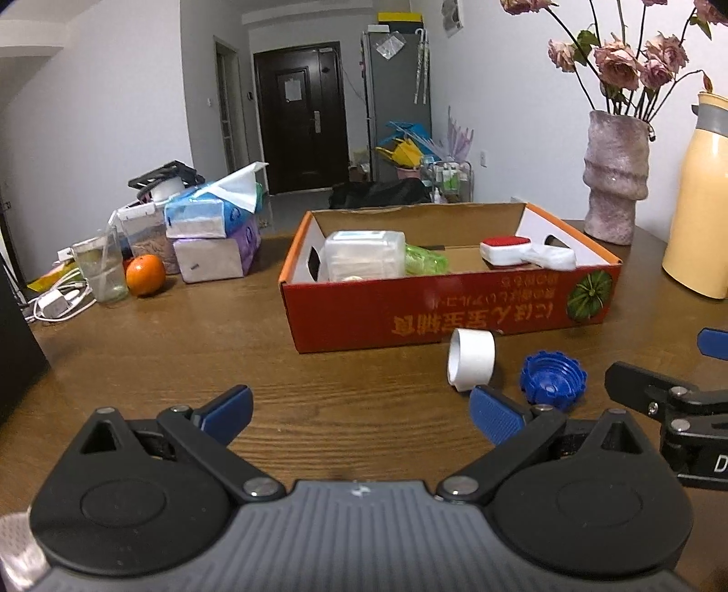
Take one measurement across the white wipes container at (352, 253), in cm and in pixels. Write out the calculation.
True span ≈ 8.9 cm
Edges: (324, 257), (405, 252)
Span in the image = √((405 - 324)² + (257 - 252)²) = 81 px
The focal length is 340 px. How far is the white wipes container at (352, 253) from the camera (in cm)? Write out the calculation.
Depth = focal length · true span / span in the image = 340 · 8.9 / 81 = 37.4 cm
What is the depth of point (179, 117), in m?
2.08
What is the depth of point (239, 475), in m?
0.06
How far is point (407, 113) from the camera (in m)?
2.64
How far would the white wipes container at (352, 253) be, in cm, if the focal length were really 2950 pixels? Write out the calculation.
Depth = focal length · true span / span in the image = 2950 · 8.9 / 81 = 324.1 cm
